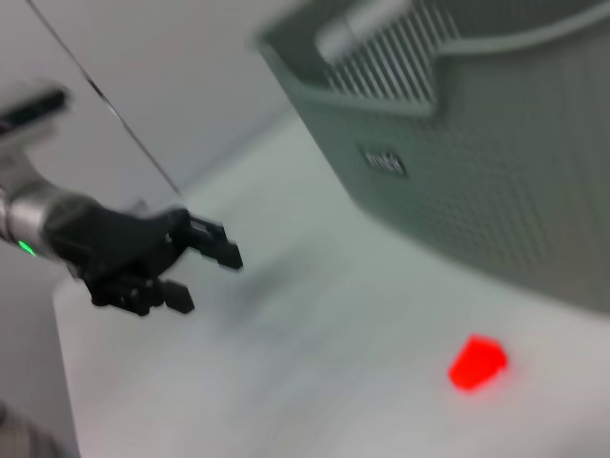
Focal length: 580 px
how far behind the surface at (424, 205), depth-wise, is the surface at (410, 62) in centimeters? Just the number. 19.1
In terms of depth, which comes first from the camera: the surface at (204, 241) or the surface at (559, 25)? surface at (559, 25)
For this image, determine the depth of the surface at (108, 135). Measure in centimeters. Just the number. 81.9
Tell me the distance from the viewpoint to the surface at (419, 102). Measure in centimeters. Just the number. 31.9
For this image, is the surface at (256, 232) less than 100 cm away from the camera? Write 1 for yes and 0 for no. 1
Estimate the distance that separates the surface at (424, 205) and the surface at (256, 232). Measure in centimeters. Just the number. 26.6
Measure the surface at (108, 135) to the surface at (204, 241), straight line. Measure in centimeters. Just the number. 45.6
